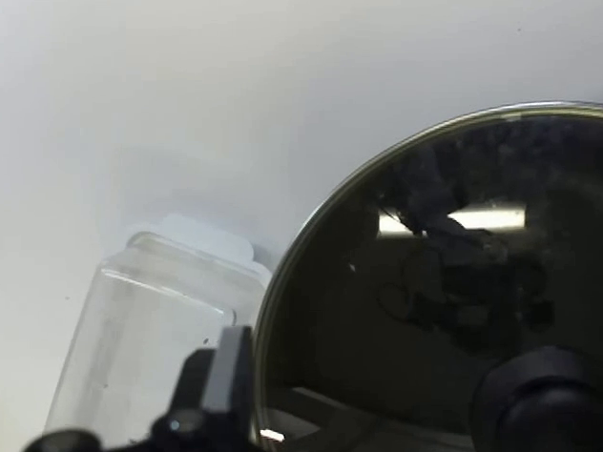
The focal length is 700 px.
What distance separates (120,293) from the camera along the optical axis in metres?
0.44

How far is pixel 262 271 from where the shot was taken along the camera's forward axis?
410mm

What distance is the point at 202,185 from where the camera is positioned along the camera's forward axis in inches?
16.84

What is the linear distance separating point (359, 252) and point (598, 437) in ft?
0.42

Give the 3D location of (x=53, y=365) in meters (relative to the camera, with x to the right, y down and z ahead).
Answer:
(-0.163, 0.092, 0.457)

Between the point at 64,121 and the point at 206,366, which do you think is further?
the point at 64,121

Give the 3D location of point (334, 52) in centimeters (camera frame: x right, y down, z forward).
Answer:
(1.9, -9.8, 40.7)

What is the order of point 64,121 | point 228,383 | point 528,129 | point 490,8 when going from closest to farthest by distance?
point 228,383 < point 528,129 < point 490,8 < point 64,121

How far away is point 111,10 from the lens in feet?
1.40

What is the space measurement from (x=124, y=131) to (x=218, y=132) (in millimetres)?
59

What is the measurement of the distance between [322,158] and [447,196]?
121 millimetres

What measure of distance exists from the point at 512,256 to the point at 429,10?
6.23 inches

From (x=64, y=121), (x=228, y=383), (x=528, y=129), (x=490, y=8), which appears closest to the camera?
(x=228, y=383)

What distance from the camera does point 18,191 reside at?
448mm

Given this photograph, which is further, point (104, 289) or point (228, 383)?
point (104, 289)

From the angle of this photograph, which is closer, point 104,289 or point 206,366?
point 206,366

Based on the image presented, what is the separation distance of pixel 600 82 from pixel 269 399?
0.802ft

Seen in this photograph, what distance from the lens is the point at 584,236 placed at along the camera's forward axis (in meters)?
0.30

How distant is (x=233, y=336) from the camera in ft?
0.49

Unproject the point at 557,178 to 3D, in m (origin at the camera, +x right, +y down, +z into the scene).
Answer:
(0.107, -0.020, 0.294)

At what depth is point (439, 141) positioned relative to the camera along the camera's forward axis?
0.29 metres

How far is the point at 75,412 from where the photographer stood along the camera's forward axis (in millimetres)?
452

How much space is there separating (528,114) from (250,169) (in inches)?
7.27
